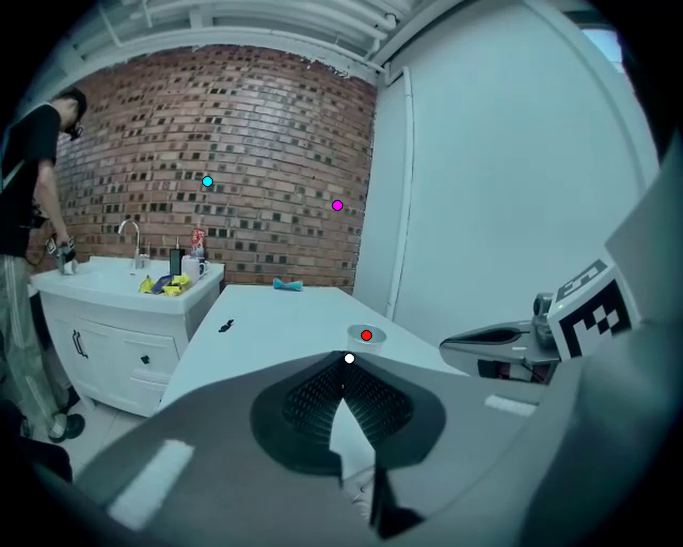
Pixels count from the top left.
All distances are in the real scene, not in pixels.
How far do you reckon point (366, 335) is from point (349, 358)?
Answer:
~0.234 meters.
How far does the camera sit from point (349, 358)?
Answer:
~0.095 meters.
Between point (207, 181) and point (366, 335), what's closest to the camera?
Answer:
Point (366, 335).
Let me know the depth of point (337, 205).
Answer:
~0.987 meters.
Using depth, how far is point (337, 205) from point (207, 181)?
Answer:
~0.774 meters.
